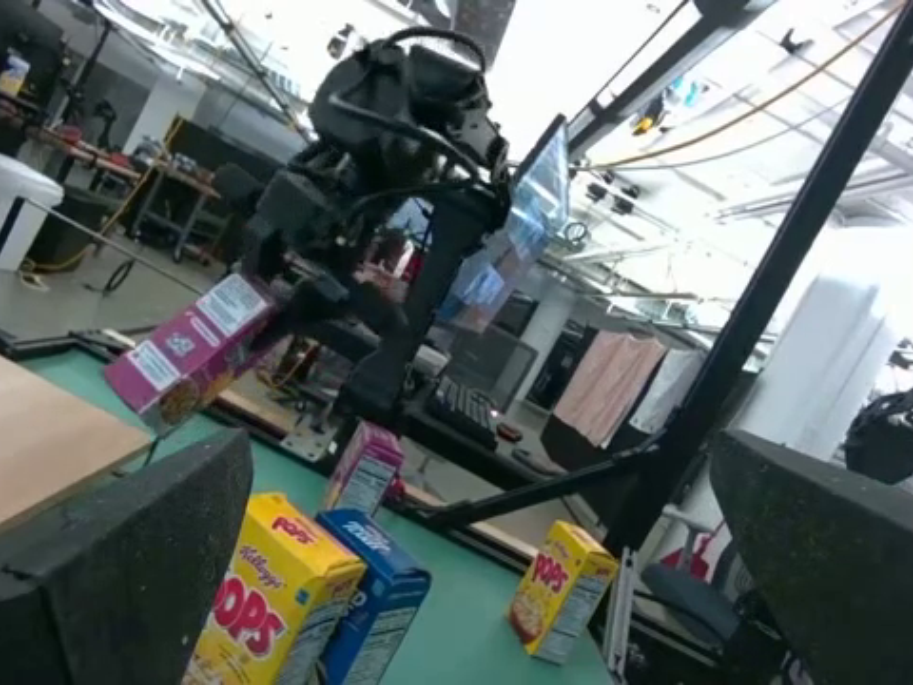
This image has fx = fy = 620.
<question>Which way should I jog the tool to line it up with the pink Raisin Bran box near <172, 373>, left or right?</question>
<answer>Left</answer>
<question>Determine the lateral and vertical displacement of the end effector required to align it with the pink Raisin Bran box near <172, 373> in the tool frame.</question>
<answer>Left: 18.4 cm; down: 10.1 cm</answer>
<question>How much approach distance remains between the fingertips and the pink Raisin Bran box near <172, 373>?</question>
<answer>Approx. 28.4 cm</answer>
